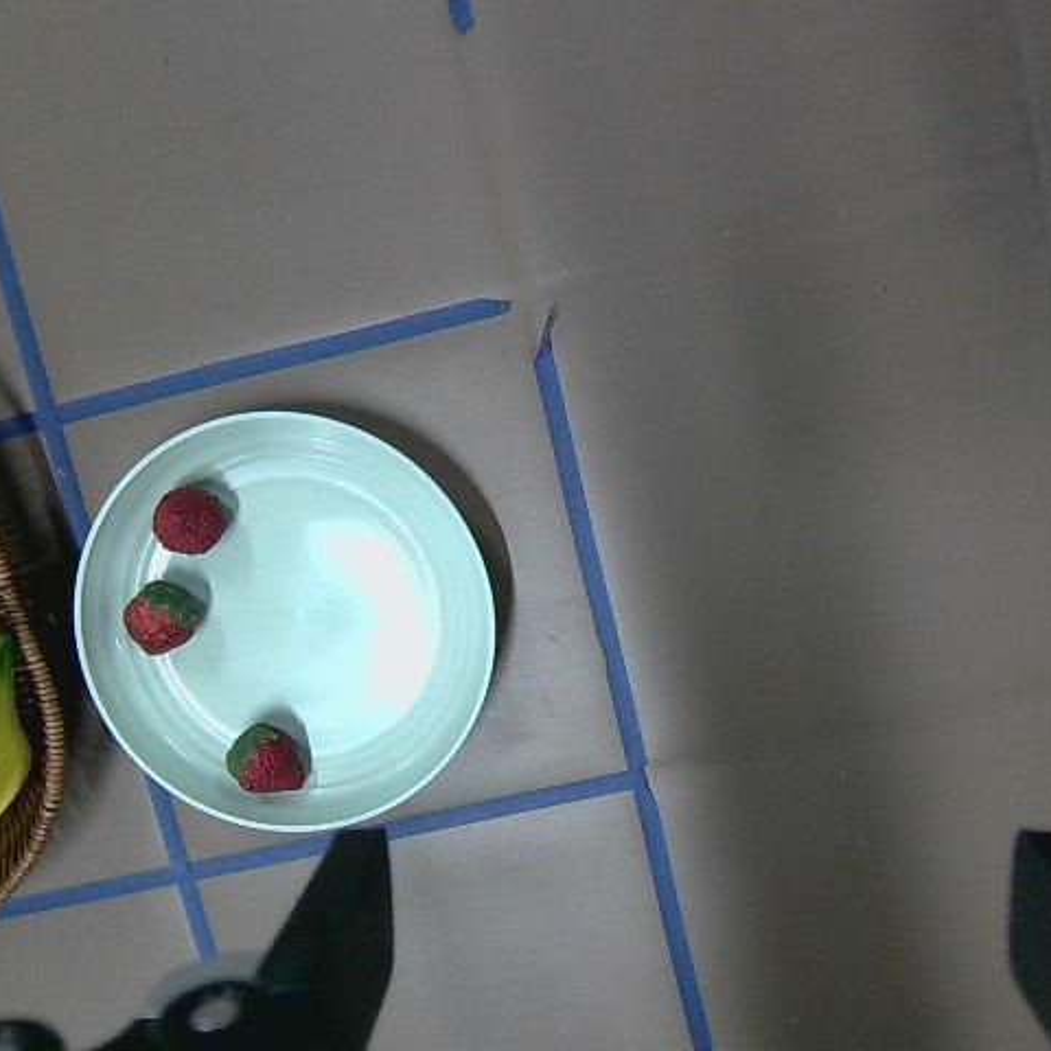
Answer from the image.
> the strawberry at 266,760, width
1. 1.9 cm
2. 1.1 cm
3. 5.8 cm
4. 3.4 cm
4
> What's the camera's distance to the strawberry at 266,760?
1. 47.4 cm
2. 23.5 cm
1
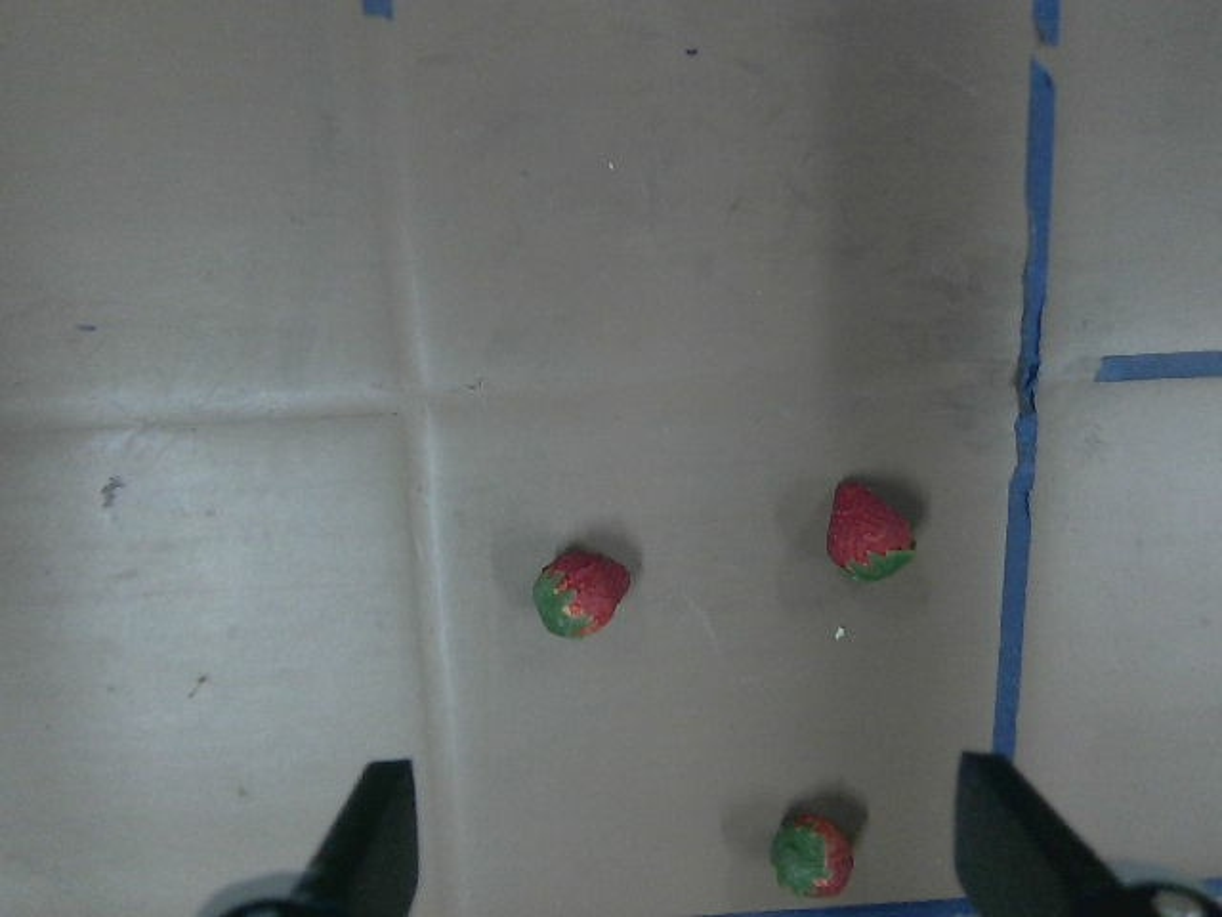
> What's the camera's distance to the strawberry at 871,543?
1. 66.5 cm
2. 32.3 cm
2
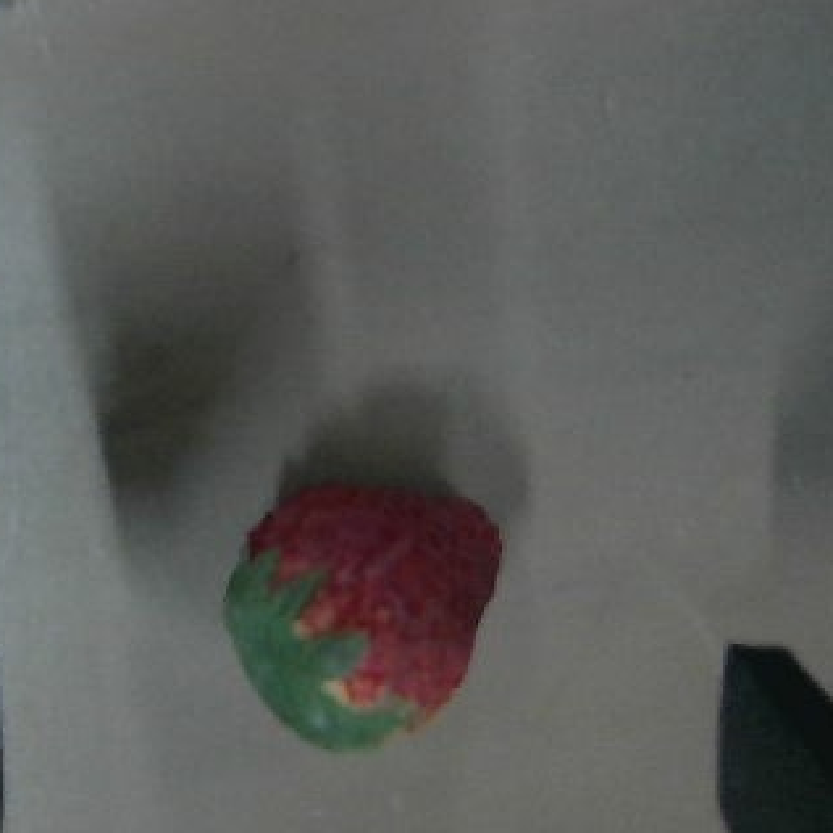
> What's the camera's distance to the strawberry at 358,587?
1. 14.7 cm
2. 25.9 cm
1
